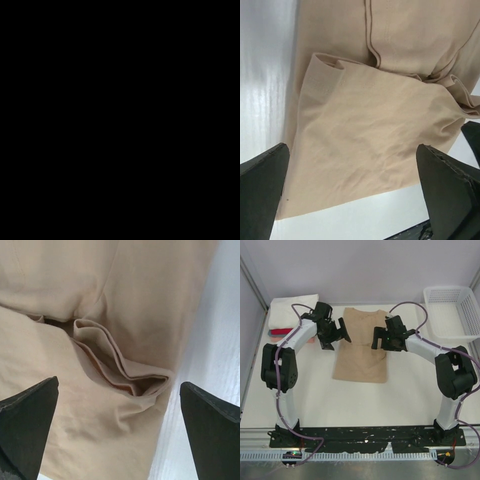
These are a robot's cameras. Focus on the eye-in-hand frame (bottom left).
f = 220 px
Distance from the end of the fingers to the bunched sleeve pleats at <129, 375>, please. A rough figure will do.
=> 3 centimeters
